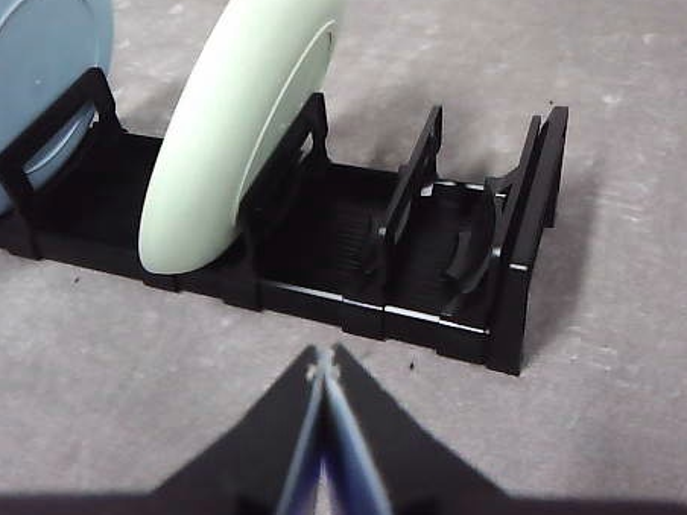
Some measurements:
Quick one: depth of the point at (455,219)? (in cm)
I'd say 40.9 cm.
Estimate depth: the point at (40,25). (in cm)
The camera is 38.0 cm from the point at (40,25).
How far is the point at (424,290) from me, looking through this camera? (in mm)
That's 367 mm.
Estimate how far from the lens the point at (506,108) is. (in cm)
That's 48.7 cm.
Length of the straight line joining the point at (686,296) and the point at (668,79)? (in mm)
Roughly 197 mm.
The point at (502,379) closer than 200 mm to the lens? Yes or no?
No.
